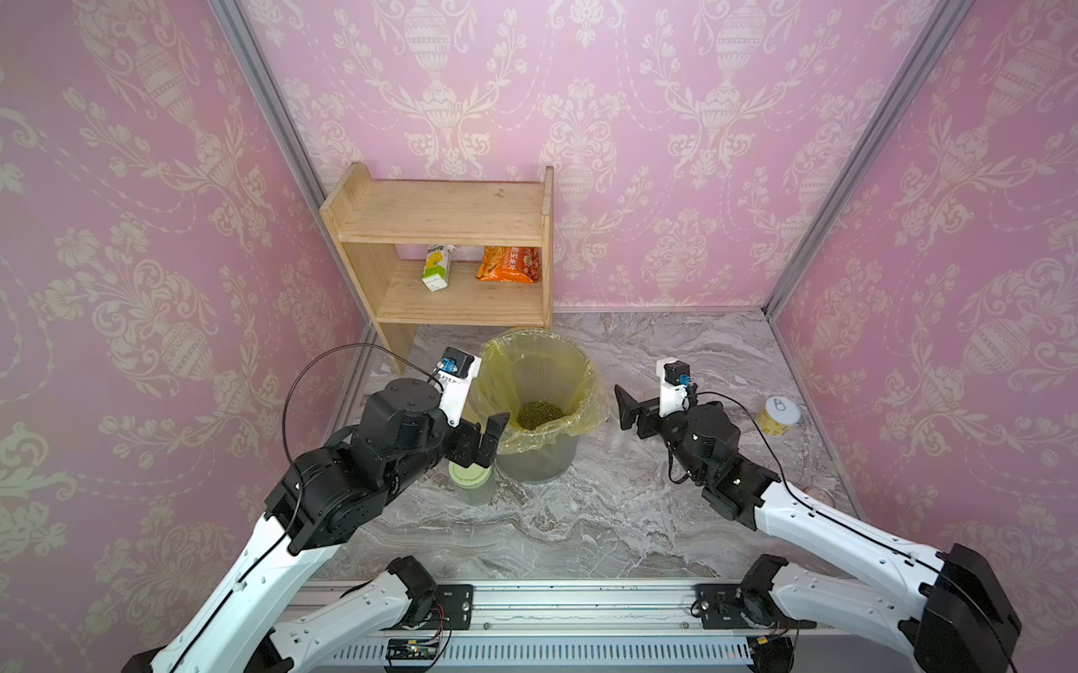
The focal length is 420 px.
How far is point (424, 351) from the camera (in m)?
1.140
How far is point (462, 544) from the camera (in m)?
0.828
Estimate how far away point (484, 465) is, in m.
0.550
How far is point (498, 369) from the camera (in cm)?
83.3
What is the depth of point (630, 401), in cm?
69.2
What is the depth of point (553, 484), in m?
0.901
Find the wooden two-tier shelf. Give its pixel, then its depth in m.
(391, 291), 0.979 m
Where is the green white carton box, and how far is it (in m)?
(435, 275), 0.942 m
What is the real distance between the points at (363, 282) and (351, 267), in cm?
4.6
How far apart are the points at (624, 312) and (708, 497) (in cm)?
70.6
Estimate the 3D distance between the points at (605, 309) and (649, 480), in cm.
53.4
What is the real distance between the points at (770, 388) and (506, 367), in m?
0.683
